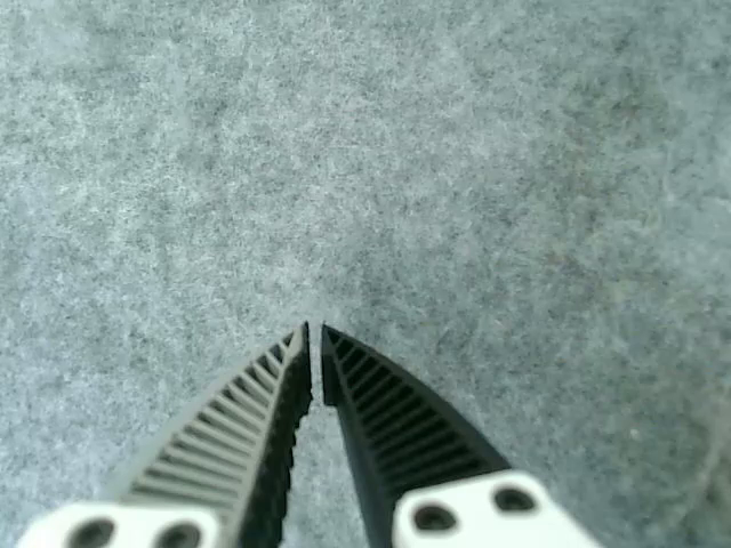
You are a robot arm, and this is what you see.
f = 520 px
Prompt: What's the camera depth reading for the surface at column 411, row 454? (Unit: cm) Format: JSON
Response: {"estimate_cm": 8.8}

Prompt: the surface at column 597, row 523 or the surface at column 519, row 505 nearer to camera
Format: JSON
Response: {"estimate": "surface at column 519, row 505"}

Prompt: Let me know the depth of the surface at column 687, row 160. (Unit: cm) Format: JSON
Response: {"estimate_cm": 16.6}

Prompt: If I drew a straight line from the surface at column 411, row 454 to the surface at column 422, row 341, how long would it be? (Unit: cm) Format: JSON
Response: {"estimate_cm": 8.0}

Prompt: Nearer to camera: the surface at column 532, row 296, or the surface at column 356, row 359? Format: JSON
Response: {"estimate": "surface at column 356, row 359"}

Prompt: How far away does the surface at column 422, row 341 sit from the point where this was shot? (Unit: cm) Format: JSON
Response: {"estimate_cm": 16.7}

